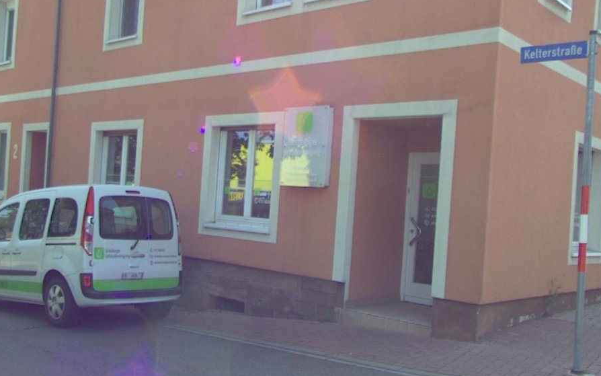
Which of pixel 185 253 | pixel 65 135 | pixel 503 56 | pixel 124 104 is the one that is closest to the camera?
pixel 503 56

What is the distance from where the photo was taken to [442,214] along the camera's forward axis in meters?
7.26

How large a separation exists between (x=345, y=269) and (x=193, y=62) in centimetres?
357

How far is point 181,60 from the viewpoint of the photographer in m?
9.72

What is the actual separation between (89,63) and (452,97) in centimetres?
657

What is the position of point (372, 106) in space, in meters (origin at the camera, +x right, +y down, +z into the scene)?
(0.77, -0.87, 7.79)

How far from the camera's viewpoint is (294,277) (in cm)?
831

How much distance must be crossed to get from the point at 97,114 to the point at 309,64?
4.38 meters

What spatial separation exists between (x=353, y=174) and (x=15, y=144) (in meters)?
8.09

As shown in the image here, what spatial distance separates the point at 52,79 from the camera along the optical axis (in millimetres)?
11876

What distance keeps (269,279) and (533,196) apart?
3222mm

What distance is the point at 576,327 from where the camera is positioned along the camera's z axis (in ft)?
27.8

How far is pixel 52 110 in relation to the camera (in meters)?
11.8

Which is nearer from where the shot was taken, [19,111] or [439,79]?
[439,79]

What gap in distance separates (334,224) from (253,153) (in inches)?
53.7

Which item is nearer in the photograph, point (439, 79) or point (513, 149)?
point (439, 79)

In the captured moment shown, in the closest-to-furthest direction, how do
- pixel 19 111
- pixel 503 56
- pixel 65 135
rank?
pixel 503 56, pixel 65 135, pixel 19 111

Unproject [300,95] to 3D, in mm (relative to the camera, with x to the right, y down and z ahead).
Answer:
(-24, -1094, 8382)

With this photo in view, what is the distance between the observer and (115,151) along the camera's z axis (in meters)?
10.6

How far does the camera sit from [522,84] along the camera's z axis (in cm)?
818

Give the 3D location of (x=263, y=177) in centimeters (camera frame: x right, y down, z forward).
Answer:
(-47, -13, 847)

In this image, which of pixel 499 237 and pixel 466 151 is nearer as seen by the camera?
pixel 466 151

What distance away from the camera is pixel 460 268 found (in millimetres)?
7130
